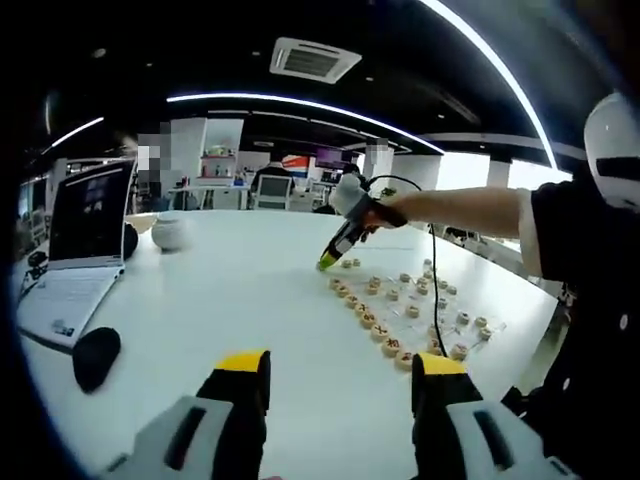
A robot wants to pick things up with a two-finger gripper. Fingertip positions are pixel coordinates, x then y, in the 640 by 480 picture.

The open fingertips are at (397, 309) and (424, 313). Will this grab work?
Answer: Yes

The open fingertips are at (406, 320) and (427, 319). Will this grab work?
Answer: No

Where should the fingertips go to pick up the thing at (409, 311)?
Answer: [[399, 308], [423, 317]]

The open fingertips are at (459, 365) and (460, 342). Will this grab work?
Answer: Yes

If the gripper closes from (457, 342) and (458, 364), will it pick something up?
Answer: Yes

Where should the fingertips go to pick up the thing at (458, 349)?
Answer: [[446, 345], [471, 360]]

